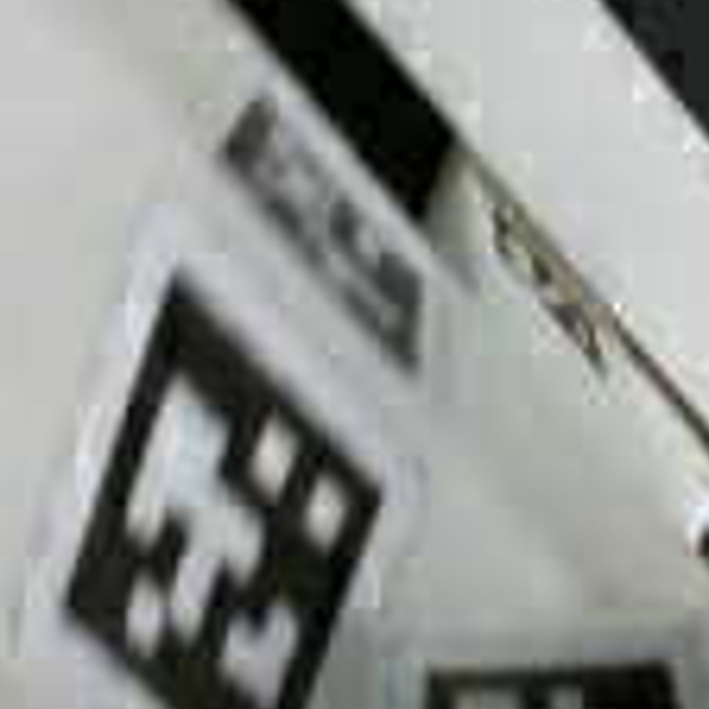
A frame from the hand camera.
- How far does pixel (15, 345) lie from the point of view of this shot in centimeters?
= 8.7
- Tell me the distance between the camera and pixel (395, 693). Give it in centimeters.
= 7.6
- Say how far pixel (401, 231) is from pixel (617, 9). Give it in centimeters.
= 7.4
- Camera distance of pixel (427, 433) in centimeters?
= 8.5
